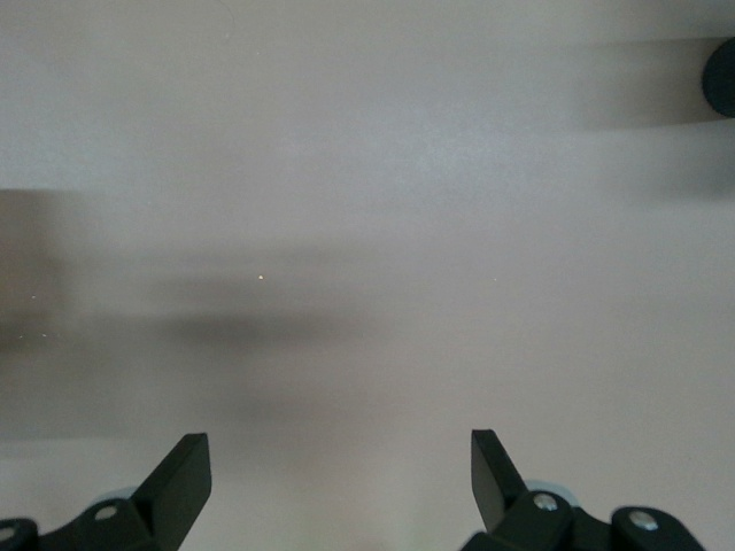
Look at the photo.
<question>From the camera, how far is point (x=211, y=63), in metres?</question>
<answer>~0.541 m</answer>
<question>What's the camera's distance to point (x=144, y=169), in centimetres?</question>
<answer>~56.6 cm</answer>
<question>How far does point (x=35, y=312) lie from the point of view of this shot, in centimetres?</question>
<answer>~60.3 cm</answer>
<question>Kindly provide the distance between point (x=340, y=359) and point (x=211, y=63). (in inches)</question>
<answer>~16.2 in</answer>
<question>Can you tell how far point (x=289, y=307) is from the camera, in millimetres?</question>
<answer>~599 mm</answer>
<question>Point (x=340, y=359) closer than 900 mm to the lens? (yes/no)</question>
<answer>yes</answer>
